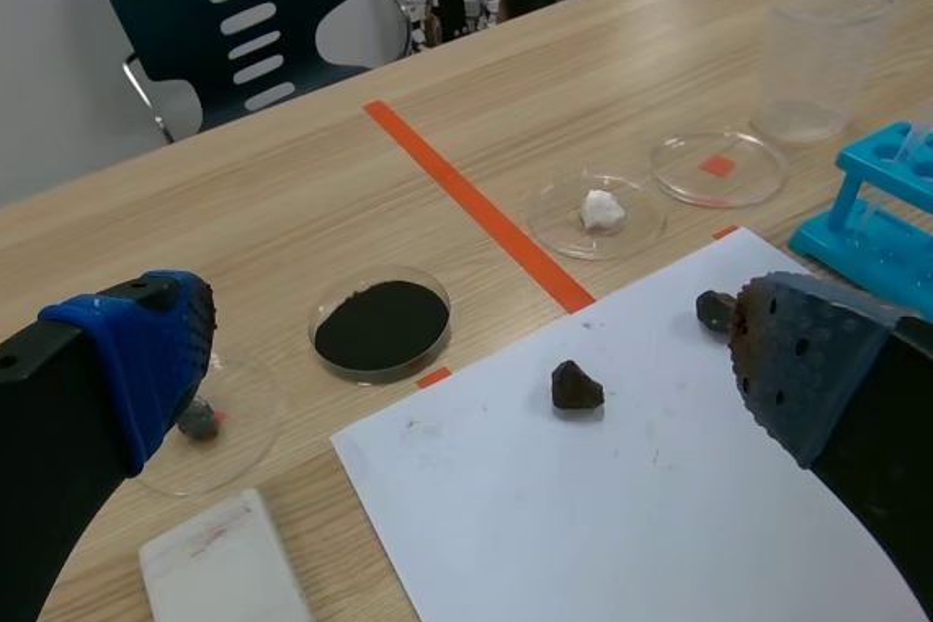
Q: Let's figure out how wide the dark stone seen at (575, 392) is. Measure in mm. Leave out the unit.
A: 24
